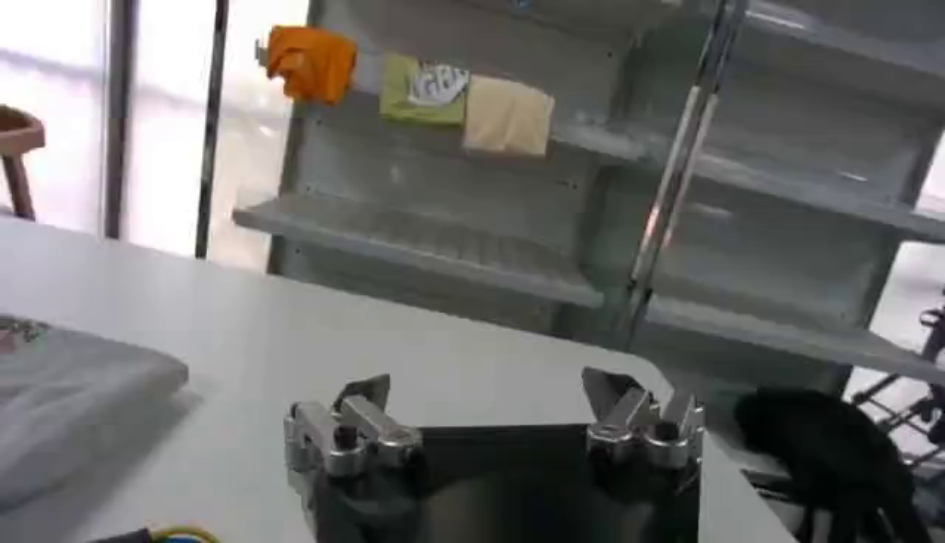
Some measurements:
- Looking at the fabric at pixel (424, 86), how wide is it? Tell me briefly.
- Probably around 7.0 inches.
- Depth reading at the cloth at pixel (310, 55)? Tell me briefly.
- Maybe 41.0 inches.
